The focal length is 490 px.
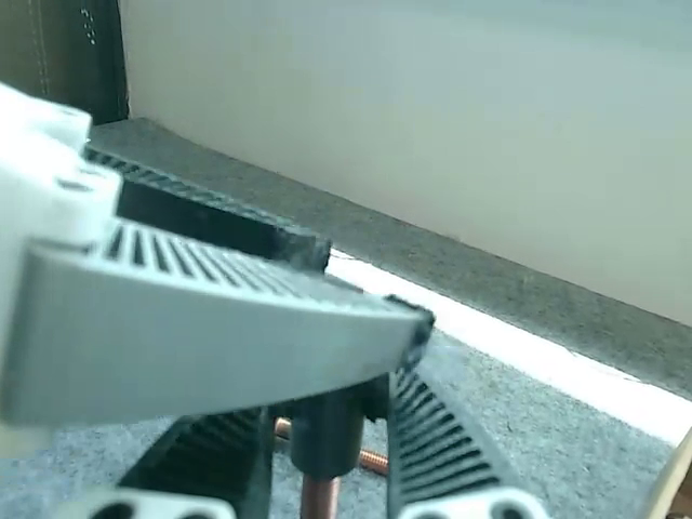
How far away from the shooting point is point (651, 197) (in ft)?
1.357

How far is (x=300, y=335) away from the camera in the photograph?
7.3 centimetres

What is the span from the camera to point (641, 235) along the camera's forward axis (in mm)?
427

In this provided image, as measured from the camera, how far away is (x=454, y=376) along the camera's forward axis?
0.331m

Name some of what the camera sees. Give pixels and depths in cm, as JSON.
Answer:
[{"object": "black sleeve", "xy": [325, 433], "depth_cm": 11.0}]

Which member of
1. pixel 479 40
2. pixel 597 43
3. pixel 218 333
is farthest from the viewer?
pixel 479 40

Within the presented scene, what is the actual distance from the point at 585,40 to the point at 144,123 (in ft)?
1.954

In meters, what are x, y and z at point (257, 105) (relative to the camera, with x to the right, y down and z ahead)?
(-0.125, -0.192, 0.604)

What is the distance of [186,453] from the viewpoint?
82 mm

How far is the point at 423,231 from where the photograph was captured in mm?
525

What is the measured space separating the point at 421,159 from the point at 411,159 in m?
0.011

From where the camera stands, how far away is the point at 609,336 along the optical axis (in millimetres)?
397

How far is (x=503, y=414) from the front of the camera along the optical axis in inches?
12.08

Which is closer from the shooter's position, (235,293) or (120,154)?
(235,293)

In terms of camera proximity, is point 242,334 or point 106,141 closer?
point 242,334

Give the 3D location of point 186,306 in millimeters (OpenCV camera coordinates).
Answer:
(-22, 6, 62)

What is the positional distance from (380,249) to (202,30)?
374mm
